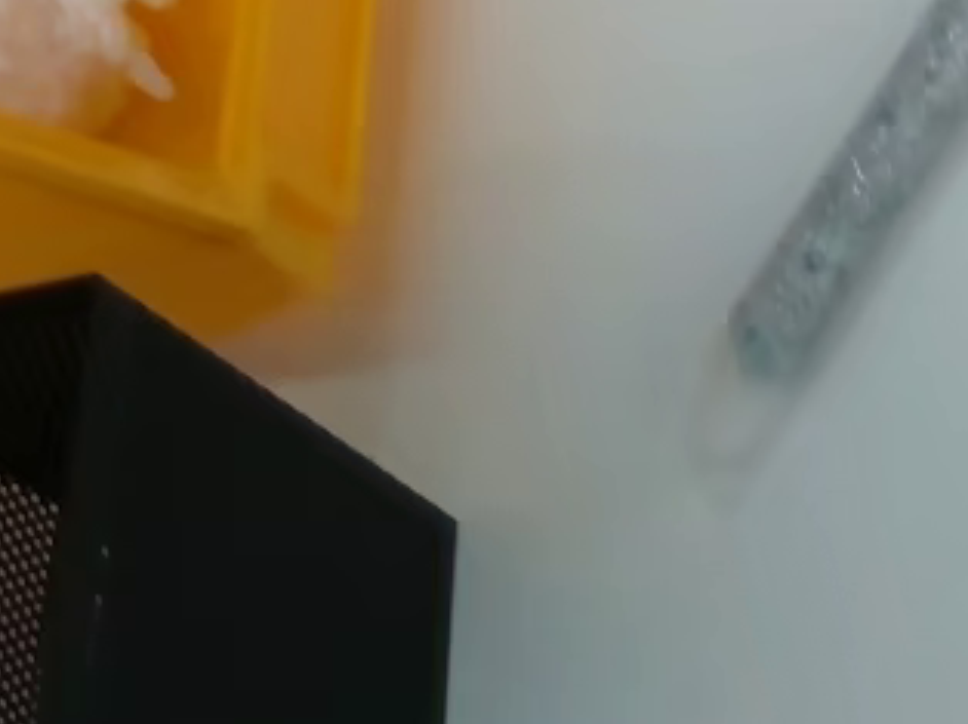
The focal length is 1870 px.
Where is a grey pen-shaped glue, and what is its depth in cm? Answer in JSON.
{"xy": [775, 334], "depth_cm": 31.0}
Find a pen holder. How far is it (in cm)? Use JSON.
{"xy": [63, 617], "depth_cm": 24.2}
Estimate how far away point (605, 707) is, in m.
0.316
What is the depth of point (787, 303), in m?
0.310
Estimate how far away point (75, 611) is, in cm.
24.3
